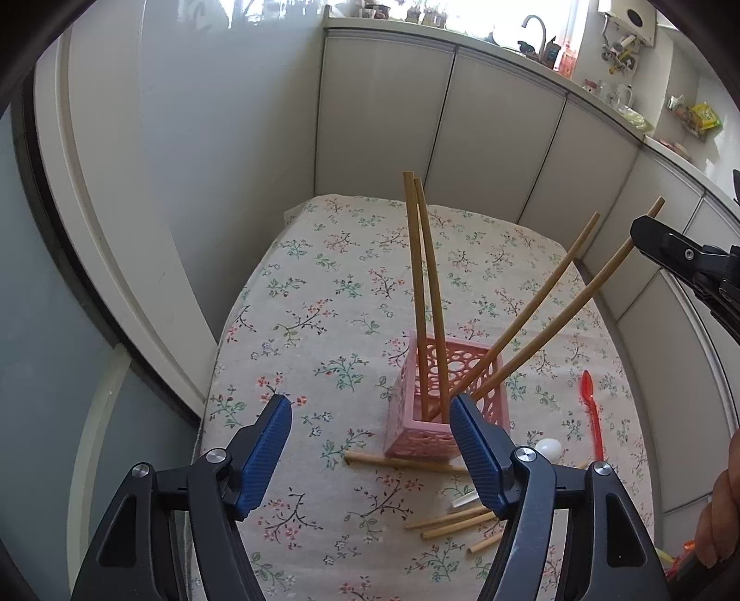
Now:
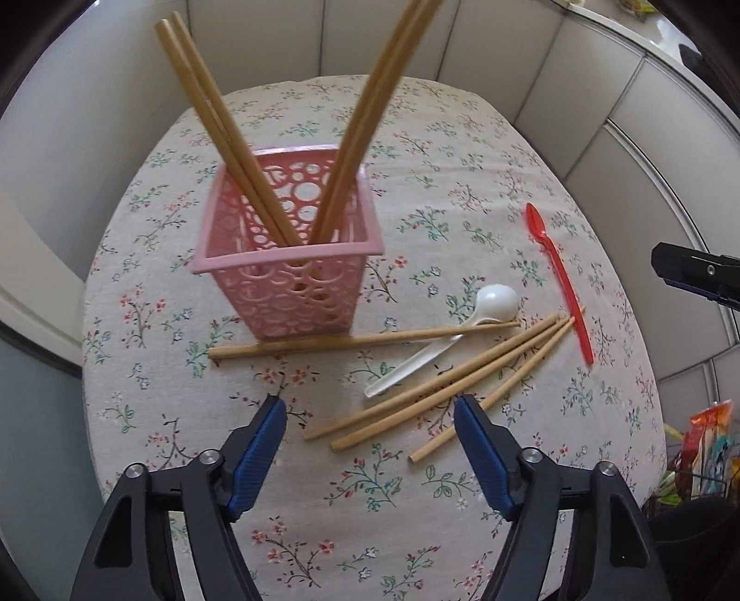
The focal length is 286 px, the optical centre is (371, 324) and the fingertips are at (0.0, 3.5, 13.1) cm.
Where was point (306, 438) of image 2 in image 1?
[406, 527]
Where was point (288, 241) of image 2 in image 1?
[441, 400]
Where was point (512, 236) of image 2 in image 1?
[568, 399]
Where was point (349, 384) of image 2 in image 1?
[442, 496]
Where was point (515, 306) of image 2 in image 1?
[559, 455]
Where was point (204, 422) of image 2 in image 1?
[327, 502]
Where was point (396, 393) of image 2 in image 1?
[470, 507]
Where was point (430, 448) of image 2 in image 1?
[483, 545]
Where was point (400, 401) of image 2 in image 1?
[471, 513]
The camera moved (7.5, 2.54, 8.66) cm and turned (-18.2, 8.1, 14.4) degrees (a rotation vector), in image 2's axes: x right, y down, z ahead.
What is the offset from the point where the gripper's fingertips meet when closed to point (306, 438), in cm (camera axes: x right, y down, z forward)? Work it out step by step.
Same point in image 1: (406, 527)
Lens distortion: too large to triangulate
Depth ≈ 17.0 cm
Right of the camera ≈ -4.2 cm
Down from the camera ≈ 7.3 cm
Offset = (right, down, depth) - fingertips = (-4.2, 7.3, 17.0) - (0.0, 3.5, 13.1) = (-4.2, 3.8, 3.9) cm
Is that point where the fingertips would close? no
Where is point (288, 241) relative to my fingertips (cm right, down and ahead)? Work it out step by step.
Same point in image 1: (441, 400)
Lens distortion: too large to triangulate
Depth ≈ 15.2 cm
Right of the camera ≈ -4.7 cm
Down from the camera ≈ -4.7 cm
Offset = (right, down, depth) - fingertips = (-4.7, -4.7, 15.2) - (0.0, 3.5, 13.1) = (-4.7, -8.2, 2.1) cm
Is that point where the fingertips would close? no
